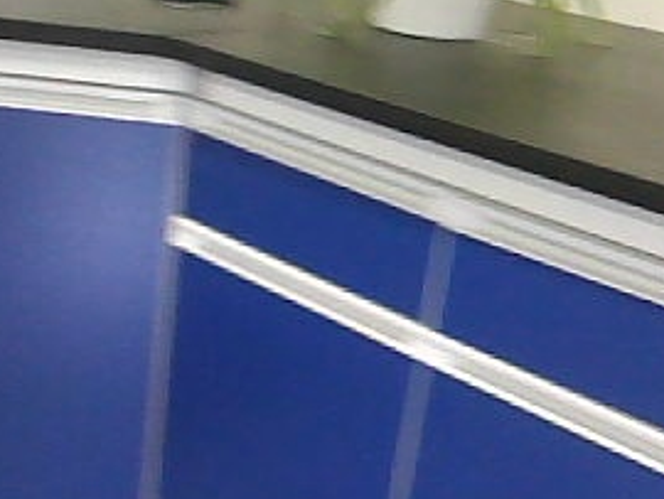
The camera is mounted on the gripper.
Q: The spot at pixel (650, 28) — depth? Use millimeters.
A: Depth: 1807 mm.
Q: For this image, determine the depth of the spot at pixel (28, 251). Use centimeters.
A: It's roughly 147.5 cm from the lens.
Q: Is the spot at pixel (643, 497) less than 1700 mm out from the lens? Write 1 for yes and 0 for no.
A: 1
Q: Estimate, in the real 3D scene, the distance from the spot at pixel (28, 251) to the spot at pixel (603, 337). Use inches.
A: Close to 28.6 in.
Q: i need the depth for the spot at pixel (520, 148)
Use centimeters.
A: Looks like 108.3 cm.
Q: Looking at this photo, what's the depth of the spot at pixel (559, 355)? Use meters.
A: The depth is 1.125 m.
